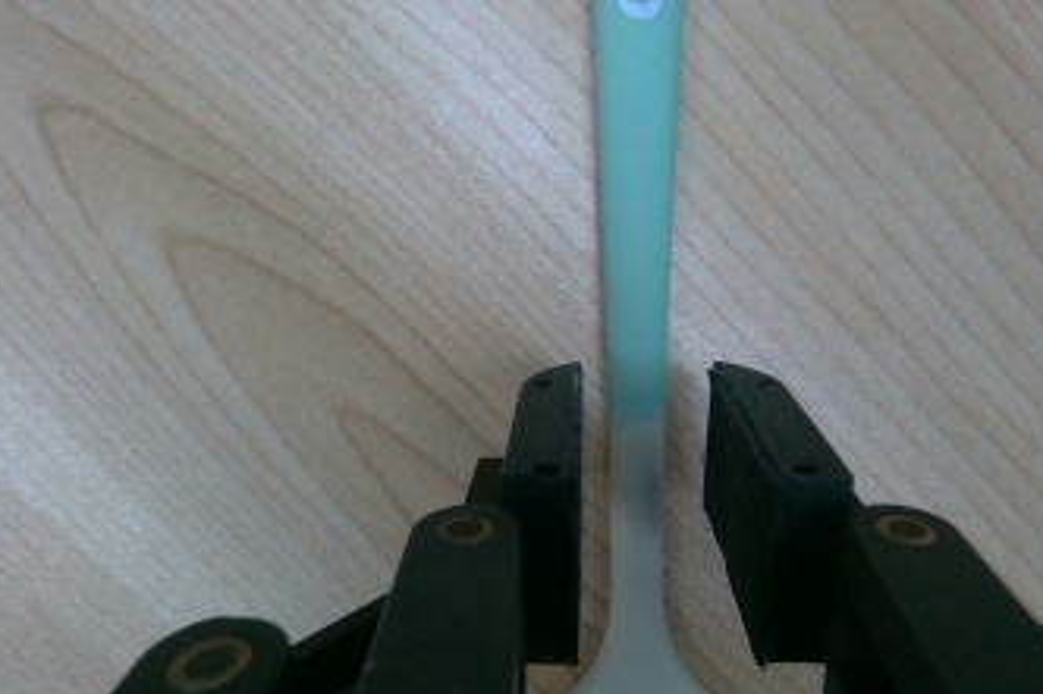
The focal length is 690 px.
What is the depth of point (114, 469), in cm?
11.4
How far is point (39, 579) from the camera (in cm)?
11.4
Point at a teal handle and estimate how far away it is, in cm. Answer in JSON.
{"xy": [629, 321], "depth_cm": 11.6}
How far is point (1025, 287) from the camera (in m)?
0.12
